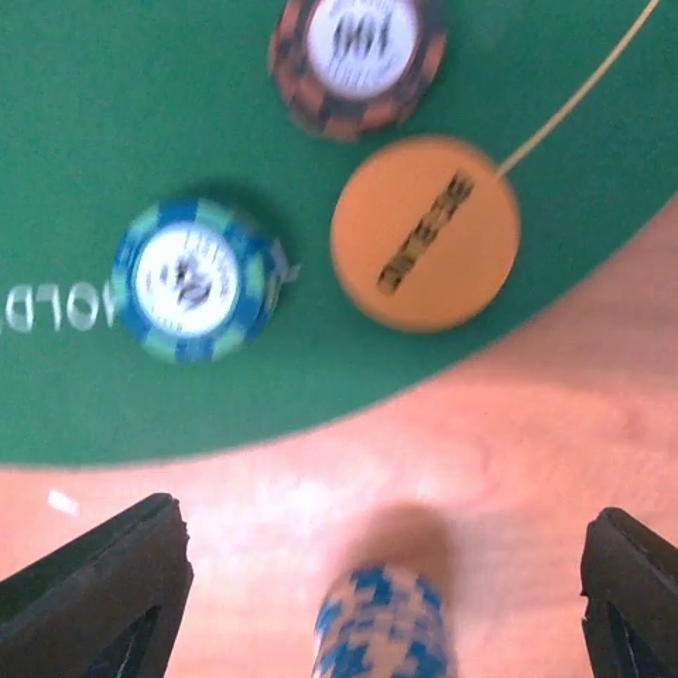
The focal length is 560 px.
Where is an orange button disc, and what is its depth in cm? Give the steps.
Location: (424, 233)
Edges: (425, 137), (425, 331)
Span in pixels = 331 - 137 = 194 px
Real span: about 5.1 cm
Distance = focal length * real span / span in pixels = 560 * 5.1 / 194 = 14.7 cm
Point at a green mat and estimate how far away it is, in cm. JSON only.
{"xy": [72, 85], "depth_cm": 14.9}
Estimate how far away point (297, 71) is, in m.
0.14
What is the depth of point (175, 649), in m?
0.17
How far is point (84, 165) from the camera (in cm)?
15.2
